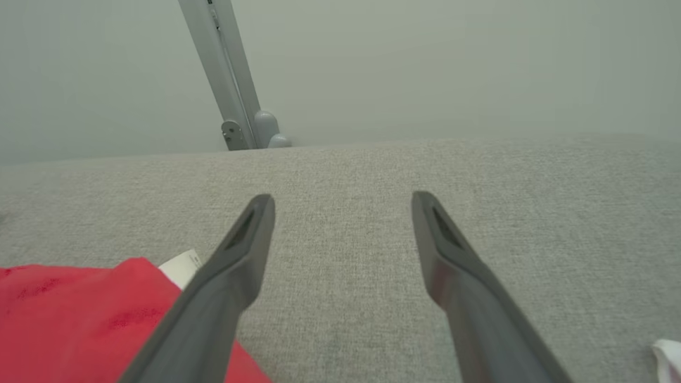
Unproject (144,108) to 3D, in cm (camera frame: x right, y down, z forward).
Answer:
(-35.1, -14.9, 60.1)

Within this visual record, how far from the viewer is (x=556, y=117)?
1.885 ft

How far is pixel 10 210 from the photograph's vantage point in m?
0.26

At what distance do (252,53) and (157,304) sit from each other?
477mm

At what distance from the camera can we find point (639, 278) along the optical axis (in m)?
0.17

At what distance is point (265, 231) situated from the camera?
9.6 cm

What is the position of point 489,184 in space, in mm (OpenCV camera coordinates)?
(101, -5, 237)

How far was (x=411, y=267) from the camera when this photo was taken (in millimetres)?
189

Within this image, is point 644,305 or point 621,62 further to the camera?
point 621,62

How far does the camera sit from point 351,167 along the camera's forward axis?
0.876 feet

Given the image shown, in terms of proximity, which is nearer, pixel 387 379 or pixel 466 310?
pixel 466 310

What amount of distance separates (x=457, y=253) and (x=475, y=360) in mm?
24

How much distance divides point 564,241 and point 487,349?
163 millimetres

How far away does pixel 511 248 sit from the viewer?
0.20 metres

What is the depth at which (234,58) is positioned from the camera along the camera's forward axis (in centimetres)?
54.5

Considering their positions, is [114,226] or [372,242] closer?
[372,242]

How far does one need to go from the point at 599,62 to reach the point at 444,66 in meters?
0.23

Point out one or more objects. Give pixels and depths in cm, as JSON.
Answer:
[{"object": "metal post", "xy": [217, 37], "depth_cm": 52.2}, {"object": "red hem", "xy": [20, 331], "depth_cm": 16.3}]
